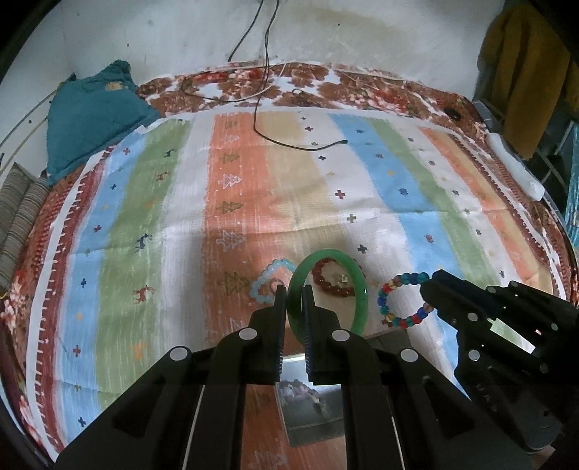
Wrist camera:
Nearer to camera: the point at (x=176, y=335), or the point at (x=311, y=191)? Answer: the point at (x=176, y=335)
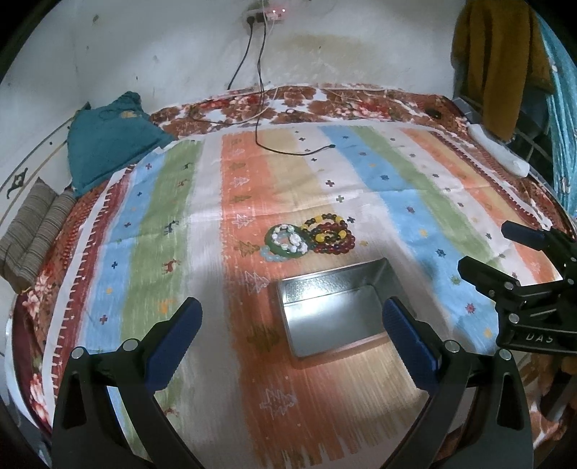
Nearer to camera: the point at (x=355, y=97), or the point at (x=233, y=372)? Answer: the point at (x=233, y=372)
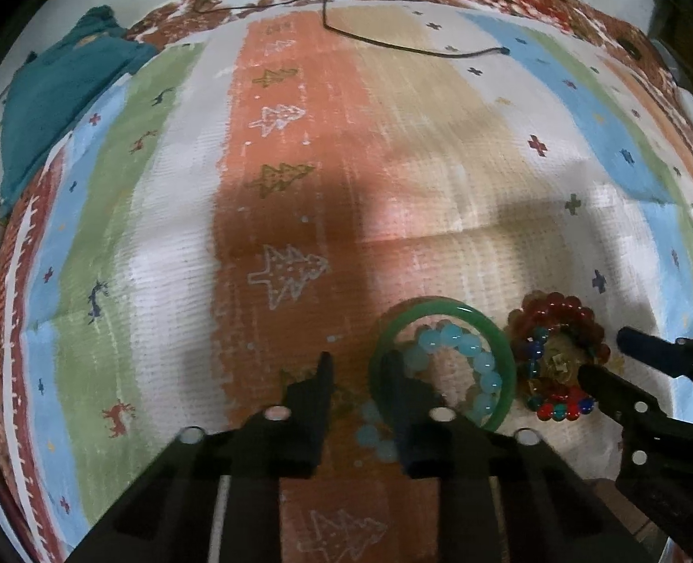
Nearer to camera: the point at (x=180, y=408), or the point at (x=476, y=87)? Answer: the point at (x=180, y=408)
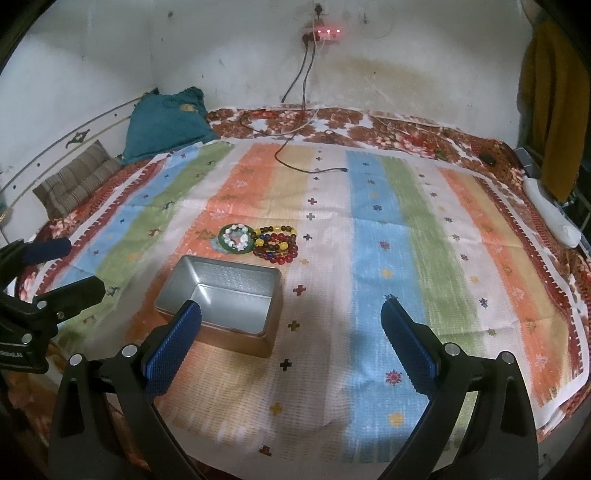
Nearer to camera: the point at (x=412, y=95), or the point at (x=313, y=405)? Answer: the point at (x=313, y=405)
